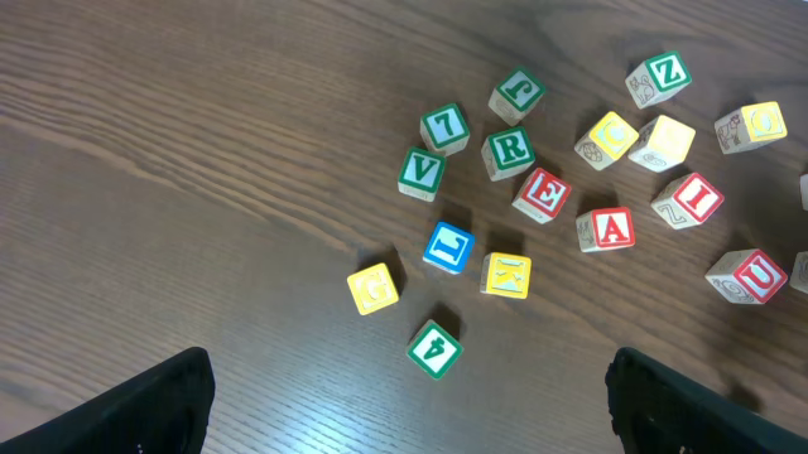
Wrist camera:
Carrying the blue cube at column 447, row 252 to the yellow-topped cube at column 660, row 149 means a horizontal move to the right in the frame.
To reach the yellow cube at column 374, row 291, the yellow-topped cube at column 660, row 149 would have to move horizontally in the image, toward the left.
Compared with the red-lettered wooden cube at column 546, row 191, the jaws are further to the left in the image.
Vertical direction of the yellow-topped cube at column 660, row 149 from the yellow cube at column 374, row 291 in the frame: up
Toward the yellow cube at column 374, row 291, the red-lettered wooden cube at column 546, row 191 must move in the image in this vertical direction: down.
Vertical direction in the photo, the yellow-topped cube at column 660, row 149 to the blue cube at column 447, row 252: down.
